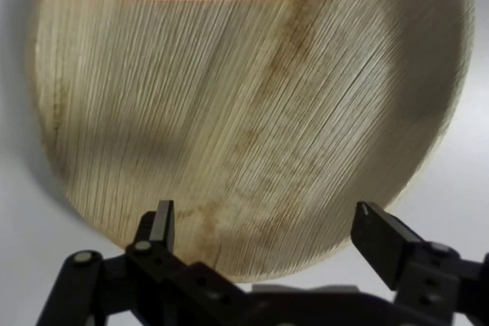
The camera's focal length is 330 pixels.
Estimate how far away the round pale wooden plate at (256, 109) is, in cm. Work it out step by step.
Actual span ~ 25.6 cm
Opposite edges: (43, 140), (437, 140)
Apparent span = 437 - 43 = 394 px
Distance from the camera = focal length * actual span / apparent span = 330 * 25.6 / 394 = 21.4 cm
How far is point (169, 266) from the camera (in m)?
0.104
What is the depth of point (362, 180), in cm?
23.7
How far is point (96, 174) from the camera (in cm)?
22.5
